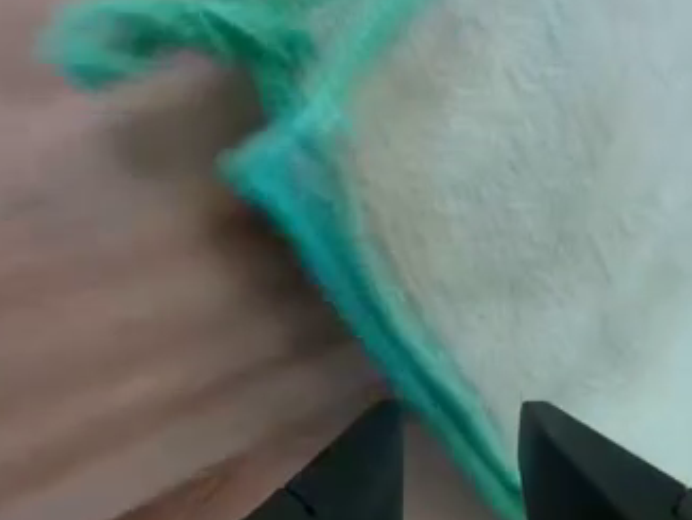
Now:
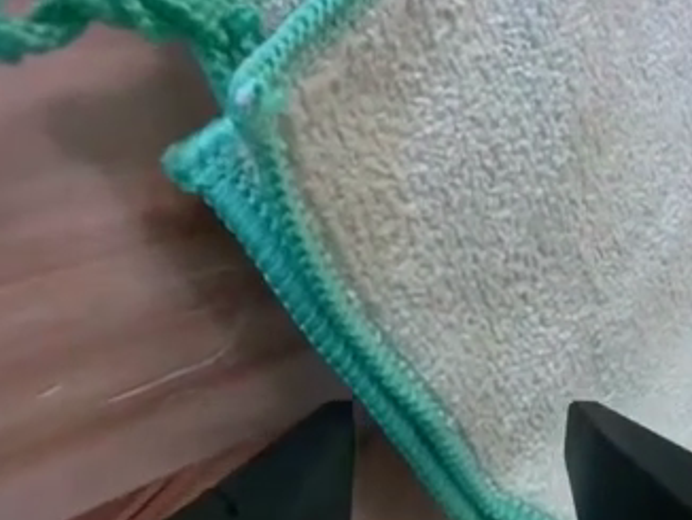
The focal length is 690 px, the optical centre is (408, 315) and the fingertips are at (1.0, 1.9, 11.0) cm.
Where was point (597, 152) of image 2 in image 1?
[607, 142]
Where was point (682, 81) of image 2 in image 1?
[685, 74]
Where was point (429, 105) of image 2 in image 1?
[461, 107]
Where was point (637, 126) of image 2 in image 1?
[644, 117]
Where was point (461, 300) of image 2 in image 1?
[490, 289]
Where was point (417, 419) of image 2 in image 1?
[451, 403]
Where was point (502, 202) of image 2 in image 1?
[524, 195]
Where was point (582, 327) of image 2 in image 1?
[594, 308]
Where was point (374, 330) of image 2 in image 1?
[415, 321]
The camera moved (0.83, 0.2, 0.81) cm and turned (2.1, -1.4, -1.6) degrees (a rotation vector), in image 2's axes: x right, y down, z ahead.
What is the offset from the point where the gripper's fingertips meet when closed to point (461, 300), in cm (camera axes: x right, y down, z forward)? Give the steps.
Same point in image 1: (490, 289)
Lens distortion: small
Without the rotation = (490, 289) rotated by (-2.1, 1.4, 1.6) degrees = (507, 317)
Parallax in x = 507 - 461 = 46 px
Pixels from centre = 507 - 408 = 99 px
Depth = (focal length × move right - pixels from centre × move ahead) / parallax = (690 × 0.83 - 99 × 0.81) / 46 = (572.7 - 80.19) / 46 = 492.51 / 46 = 10.7 cm
Right of the camera = (x - centre x) × depth / focal length = (461 - 408) × 10.7 / 690 = 0.8 cm
Down from the camera = (y - centre y) × depth / focal length = (300 - 315) × 10.7 / 690 = -0.2 cm
From the fingertips = (right, down, depth) - fingertips = (0.8, -0.2, 10.7) - (1.0, 1.9, 11.0) = (-0.2, -2.1, -0.3) cm
Between the fingers? no
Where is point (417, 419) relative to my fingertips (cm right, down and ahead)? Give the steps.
Same point in image 1: (451, 403)
Lens distortion: small
Without the rotation = (451, 403) rotated by (-2.1, 1.4, 1.6) degrees = (465, 430)
Parallax in x = 465 - 417 = 48 px
Pixels from centre = 465 - 408 = 57 px
Depth = (focal length × move right - pixels from centre × move ahead) / parallax = (690 × 0.83 - 57 × 0.81) / 48 = (572.7 - 46.17) / 48 = 526.53 / 48 = 11.0 cm
Right of the camera = (x - centre x) × depth / focal length = (417 - 408) × 11.0 / 690 = 0.1 cm
Down from the camera = (y - centre y) × depth / focal length = (419 - 315) × 11.0 / 690 = 1.7 cm
From the fingertips = (right, down, depth) - fingertips = (0.1, 1.7, 11.0) - (1.0, 1.9, 11.0) = (-0.9, -0.2, 0.0) cm
Between the fingers? yes
